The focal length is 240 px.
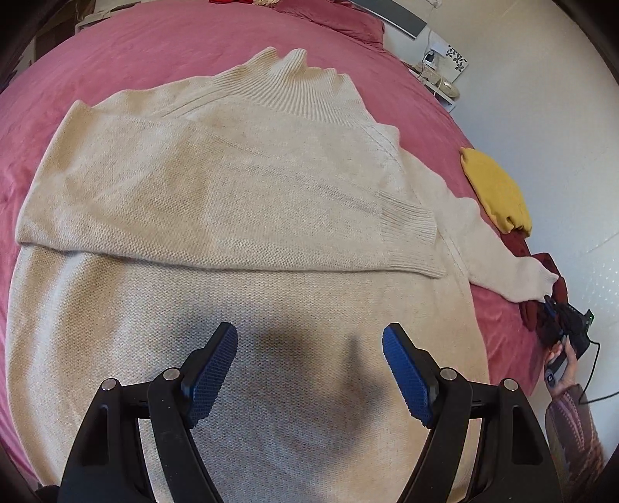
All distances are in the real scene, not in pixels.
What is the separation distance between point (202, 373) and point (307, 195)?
15.3cm

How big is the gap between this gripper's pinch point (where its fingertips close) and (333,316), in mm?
31

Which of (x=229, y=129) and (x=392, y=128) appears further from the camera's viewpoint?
(x=392, y=128)

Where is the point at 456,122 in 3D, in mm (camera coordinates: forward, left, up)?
(1302, -1123, 1054)

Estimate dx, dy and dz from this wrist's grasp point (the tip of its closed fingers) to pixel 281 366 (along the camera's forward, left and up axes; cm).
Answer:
(0.1, 1.7, -2.9)

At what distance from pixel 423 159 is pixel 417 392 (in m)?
0.36

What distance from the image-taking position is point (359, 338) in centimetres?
15.6

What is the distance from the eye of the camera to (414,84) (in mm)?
686

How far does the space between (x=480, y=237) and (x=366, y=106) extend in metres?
0.28

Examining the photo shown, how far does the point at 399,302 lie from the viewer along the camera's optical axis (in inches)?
7.07

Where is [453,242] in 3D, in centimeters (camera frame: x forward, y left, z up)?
(25.0, -17.7, 2.3)

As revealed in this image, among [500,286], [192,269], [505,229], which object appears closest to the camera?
[192,269]

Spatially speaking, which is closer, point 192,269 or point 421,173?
point 192,269

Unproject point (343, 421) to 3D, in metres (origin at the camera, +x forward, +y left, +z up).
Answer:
(0.128, -0.023, -0.106)

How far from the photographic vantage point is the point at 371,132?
0.26 metres

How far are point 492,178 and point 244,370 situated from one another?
22.60 inches

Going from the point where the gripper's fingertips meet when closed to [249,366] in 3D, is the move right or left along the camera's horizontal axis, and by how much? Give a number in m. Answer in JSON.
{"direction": "left", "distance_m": 0.035}

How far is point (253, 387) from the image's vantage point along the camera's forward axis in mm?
120

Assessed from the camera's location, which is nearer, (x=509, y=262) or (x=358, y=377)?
(x=358, y=377)

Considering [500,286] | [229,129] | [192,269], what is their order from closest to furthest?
[192,269]
[229,129]
[500,286]

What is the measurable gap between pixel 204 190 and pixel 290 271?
85 millimetres

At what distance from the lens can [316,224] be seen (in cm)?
17.9

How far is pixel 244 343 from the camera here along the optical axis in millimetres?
129

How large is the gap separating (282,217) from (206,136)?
104 mm

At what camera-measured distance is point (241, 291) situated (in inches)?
5.52

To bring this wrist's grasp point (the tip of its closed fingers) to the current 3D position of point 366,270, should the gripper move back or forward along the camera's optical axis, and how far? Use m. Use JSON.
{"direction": "forward", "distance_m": 0.049}

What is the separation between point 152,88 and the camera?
6.98 inches
